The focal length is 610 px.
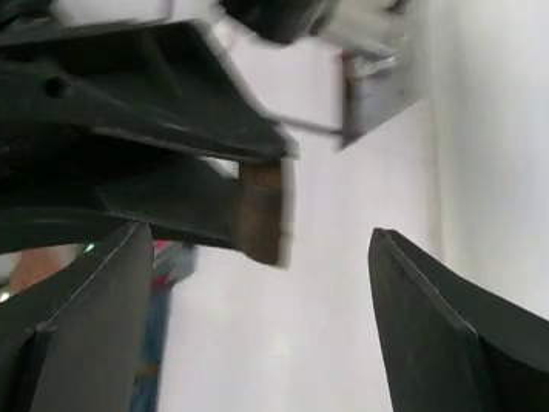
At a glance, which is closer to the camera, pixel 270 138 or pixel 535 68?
pixel 270 138

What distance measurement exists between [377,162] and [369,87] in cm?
8.1

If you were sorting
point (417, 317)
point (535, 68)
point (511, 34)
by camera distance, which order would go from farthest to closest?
1. point (511, 34)
2. point (535, 68)
3. point (417, 317)

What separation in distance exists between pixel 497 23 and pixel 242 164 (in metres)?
0.34

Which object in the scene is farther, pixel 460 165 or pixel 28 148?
pixel 460 165

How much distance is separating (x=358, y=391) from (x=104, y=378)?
1.404 ft

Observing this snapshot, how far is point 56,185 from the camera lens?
0.23m

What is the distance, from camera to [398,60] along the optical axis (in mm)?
550

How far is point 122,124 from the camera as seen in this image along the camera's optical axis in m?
0.20

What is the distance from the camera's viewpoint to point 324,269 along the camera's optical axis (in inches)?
23.24

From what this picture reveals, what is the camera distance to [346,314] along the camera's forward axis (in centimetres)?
54.4

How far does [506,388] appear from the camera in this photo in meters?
0.07

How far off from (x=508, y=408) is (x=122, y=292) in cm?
7.7

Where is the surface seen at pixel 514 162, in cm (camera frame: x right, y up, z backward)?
(16.3, 3.0, -41.2)

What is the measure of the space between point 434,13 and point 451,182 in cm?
16.4

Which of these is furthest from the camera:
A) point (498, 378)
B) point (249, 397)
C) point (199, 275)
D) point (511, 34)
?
point (199, 275)

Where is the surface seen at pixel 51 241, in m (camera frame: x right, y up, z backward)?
(-0.085, -0.013, -0.232)

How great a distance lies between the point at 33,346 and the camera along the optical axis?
0.258 feet

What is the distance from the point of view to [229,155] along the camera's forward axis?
195 millimetres

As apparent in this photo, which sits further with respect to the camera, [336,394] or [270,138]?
[336,394]

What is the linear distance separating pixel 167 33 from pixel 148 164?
54mm

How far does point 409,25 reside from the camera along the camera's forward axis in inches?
21.73

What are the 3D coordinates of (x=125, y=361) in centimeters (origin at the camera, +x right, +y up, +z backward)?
(-3.0, -3.1, -12.3)
